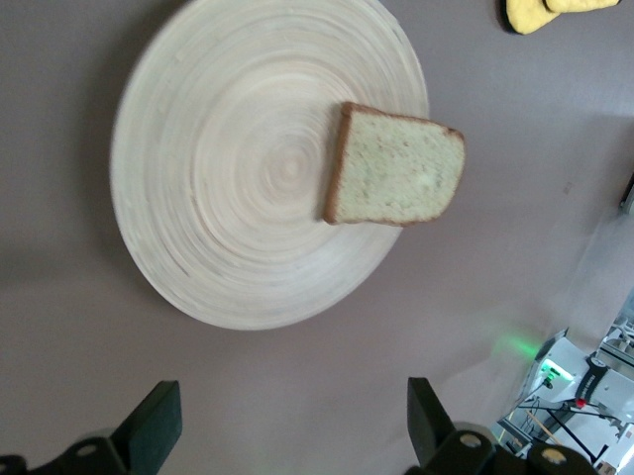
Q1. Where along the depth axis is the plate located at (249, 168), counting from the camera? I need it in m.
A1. Approximately 0.327 meters.

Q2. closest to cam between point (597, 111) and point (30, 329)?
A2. point (30, 329)

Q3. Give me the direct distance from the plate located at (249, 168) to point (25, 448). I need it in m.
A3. approx 0.297 meters

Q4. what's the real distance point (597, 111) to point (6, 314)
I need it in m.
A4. It comes to 0.894 meters.

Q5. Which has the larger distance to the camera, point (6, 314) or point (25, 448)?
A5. Probably point (25, 448).

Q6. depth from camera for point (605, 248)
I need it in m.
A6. Its depth is about 1.096 meters.

